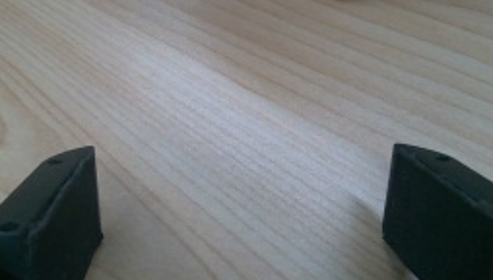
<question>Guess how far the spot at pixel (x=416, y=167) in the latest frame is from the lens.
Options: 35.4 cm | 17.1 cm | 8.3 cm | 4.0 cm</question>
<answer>8.3 cm</answer>
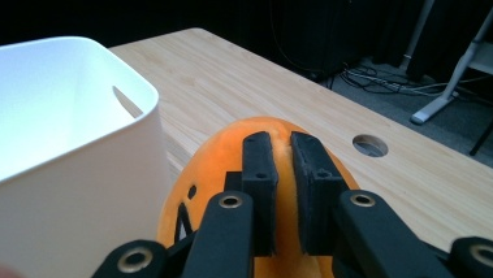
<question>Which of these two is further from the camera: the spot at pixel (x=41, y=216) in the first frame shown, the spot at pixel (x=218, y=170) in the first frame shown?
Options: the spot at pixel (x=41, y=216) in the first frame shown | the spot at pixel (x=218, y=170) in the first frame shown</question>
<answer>the spot at pixel (x=218, y=170) in the first frame shown</answer>
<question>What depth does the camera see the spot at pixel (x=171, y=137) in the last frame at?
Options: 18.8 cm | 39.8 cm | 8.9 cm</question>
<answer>39.8 cm</answer>
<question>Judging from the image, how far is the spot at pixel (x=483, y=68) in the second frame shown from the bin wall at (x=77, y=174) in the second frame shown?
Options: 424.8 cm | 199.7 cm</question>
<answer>199.7 cm</answer>
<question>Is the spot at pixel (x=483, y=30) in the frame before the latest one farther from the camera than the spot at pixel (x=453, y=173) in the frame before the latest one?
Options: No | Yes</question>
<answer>Yes</answer>
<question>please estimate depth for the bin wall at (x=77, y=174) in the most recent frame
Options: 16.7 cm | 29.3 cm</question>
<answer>16.7 cm</answer>
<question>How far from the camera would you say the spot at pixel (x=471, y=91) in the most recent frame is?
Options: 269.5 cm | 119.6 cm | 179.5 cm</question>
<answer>179.5 cm</answer>
